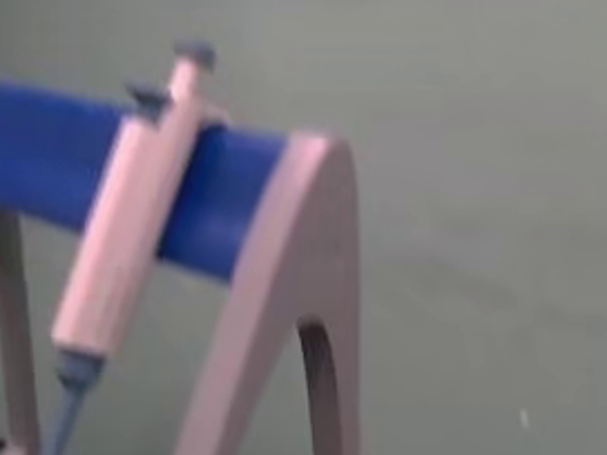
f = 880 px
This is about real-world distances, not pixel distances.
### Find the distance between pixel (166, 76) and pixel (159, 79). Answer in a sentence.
Taking depth into account, pixel (166, 76) and pixel (159, 79) are 1.0 centimeters apart.

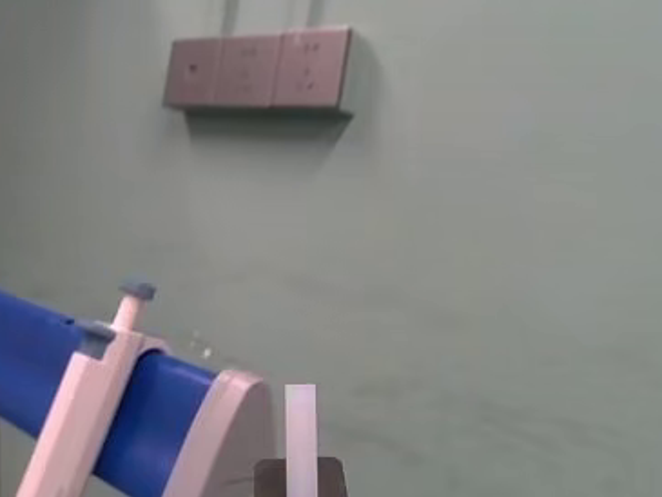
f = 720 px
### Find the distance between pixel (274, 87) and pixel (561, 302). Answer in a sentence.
Taking depth into account, pixel (274, 87) and pixel (561, 302) are 37.5 centimeters apart.

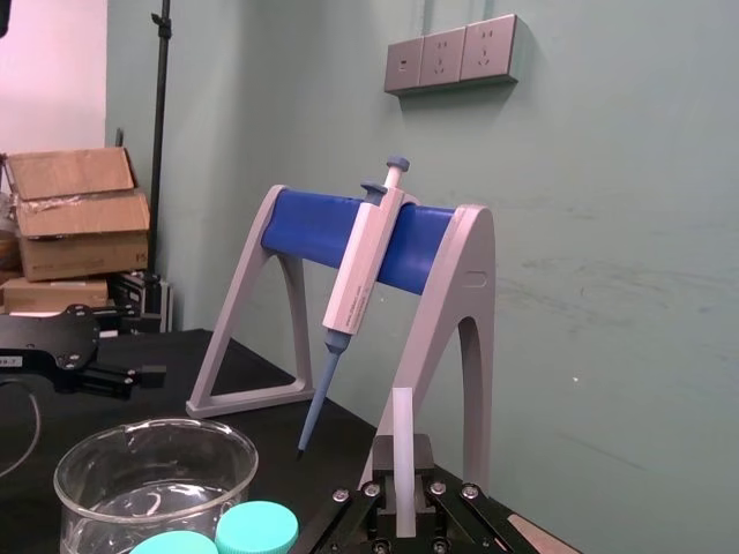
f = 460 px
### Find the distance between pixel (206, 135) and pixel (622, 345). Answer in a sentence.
Taking depth into account, pixel (206, 135) and pixel (622, 345) are 137.3 centimeters apart.

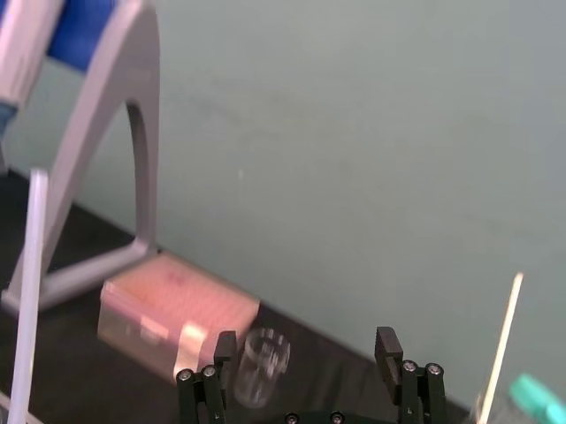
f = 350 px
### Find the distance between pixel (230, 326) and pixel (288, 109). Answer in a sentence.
Taking depth into account, pixel (230, 326) and pixel (288, 109) are 46.6 centimeters apart.

